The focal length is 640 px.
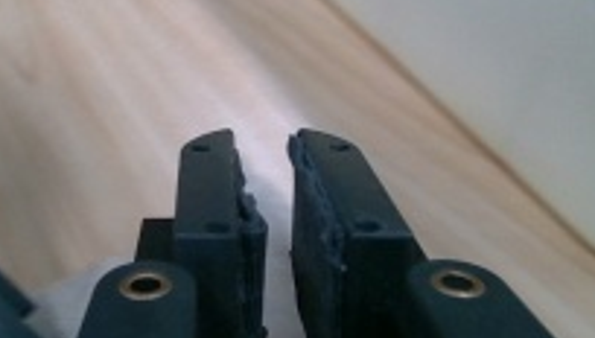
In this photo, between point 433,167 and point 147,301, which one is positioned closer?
point 147,301

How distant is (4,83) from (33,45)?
21 millimetres

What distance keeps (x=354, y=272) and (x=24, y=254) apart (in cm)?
12.9

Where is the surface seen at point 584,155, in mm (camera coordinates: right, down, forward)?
(70, -4, 167)

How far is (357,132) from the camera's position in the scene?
0.208m

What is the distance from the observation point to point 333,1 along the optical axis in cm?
23.8

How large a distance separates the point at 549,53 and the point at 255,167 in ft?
0.284

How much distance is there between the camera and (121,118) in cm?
20.7

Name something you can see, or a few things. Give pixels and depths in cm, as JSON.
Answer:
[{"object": "white compartment tray", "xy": [500, 83], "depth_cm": 18.1}]

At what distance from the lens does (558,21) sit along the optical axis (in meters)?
0.152

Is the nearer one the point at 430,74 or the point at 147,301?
the point at 147,301

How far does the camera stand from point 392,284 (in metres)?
0.077

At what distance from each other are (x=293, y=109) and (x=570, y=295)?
9.6 centimetres

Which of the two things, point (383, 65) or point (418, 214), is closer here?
point (418, 214)

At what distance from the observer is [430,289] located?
0.071 m

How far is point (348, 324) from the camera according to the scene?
0.078m

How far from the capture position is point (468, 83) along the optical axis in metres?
0.193

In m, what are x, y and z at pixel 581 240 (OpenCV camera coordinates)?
(0.077, 0.019, 0.187)
